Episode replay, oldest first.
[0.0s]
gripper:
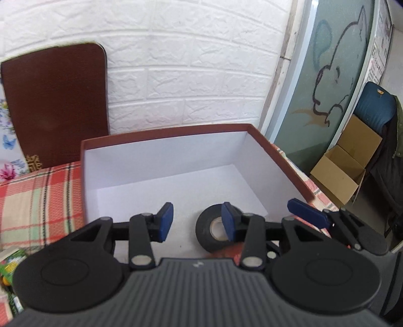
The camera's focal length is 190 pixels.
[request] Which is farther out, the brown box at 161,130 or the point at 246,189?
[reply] the point at 246,189
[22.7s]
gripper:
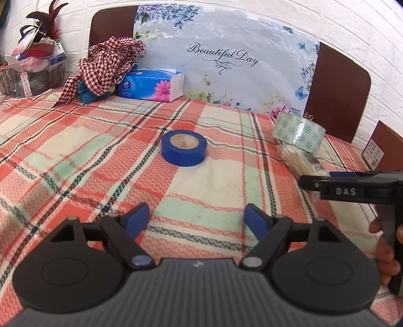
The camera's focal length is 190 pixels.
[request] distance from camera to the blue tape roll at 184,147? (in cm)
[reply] ~22.1 centimeters
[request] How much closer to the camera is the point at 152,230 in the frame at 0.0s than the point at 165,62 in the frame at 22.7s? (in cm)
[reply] 33.1 centimeters
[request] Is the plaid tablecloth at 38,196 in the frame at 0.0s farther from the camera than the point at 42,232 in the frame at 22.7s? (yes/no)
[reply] yes
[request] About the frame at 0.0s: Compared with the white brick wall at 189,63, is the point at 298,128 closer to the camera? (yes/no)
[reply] no
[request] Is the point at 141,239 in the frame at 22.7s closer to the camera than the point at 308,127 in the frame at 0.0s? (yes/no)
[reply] yes
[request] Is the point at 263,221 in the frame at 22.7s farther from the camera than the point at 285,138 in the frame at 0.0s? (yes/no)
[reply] no
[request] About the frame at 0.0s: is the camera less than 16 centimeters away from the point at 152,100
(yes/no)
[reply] no
